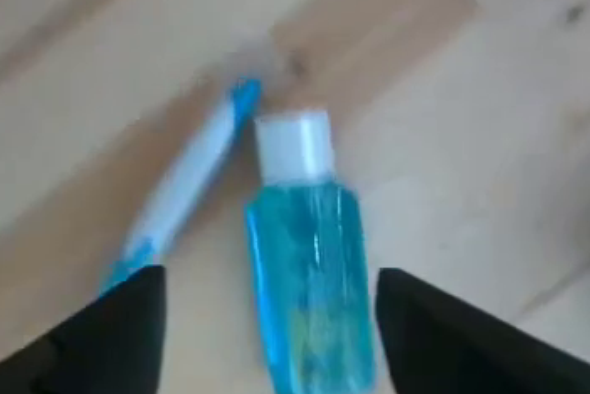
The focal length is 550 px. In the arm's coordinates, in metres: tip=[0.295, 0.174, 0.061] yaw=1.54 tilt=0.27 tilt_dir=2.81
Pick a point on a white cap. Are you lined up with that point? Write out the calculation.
White cap: at (296, 159)
Going straight down, the gripper lands at: (235, 228)
Offset right in the picture ~ 0.016 m
Offset up in the picture ~ 0.024 m
Picture right, in the arm's axes = (cos(yaw), sin(yaw)) = (cos(1.54), sin(1.54)) = (0.031, 1.000)
Picture up, in the arm's axes = (-sin(yaw), cos(yaw)) = (-1.000, 0.031)
Move = offset right * picture right + offset up * picture up = 0.016 * (0.031, 1.000) + 0.024 * (-1.000, 0.031) = (-0.024, 0.017) m
New position = tip + move = (0.295, 0.174) + (-0.024, 0.017) = (0.271, 0.191) m
Length of the move = sqrt((-0.024)**2 + 0.017**2) = 0.029 m
Lined up (within 0.02 m)? 0.029 >= 0.02, so no
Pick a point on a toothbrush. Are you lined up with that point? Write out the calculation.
Toothbrush: at (189, 177)
Going straight down, the gripper lands at: (235, 228)
Offset right in the picture ~ -0.015 m
Offset up in the picture ~ 0.018 m
Picture right, in the arm's axes = (cos(yaw), sin(yaw)) = (cos(1.54), sin(1.54)) = (0.031, 1.000)
Picture up, in the arm's axes = (-sin(yaw), cos(yaw)) = (-1.000, 0.031)
Move = offset right * picture right + offset up * picture up = -0.015 * (0.031, 1.000) + 0.018 * (-1.000, 0.031) = (-0.018, -0.014) m
New position = tip + move = (0.295, 0.174) + (-0.018, -0.014) = (0.277, 0.160) m
Length of the move = sqrt((-0.018)**2 + (-0.014)**2) = 0.023 m
Lined up (within 0.02 m)? 0.023 >= 0.02, so no
